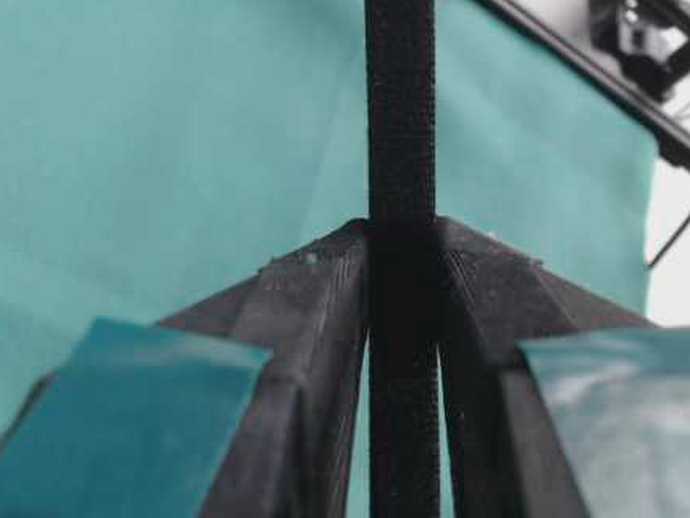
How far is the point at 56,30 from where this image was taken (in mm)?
412

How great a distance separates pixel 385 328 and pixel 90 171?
268 mm

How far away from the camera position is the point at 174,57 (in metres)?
0.443

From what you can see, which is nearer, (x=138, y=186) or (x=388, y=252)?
(x=388, y=252)

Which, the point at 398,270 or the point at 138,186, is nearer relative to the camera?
the point at 398,270

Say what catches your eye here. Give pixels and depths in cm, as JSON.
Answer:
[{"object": "Velcro", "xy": [399, 72], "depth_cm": 14.3}]

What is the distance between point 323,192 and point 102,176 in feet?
0.346

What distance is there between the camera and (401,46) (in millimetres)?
142

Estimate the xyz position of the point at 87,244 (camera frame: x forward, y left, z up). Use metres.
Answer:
(0.375, 0.095, 0.005)

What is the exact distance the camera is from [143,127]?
1.364 ft

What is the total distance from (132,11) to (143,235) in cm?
11.3

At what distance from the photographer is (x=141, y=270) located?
38.3cm

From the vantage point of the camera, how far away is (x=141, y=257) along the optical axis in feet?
1.266

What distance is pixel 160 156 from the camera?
41.4 centimetres

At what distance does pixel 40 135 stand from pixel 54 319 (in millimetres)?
76

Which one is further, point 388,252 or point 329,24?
point 329,24

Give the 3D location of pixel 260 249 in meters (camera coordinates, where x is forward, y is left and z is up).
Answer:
(0.420, 0.035, 0.004)

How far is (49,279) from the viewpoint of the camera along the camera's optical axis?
1.179 feet
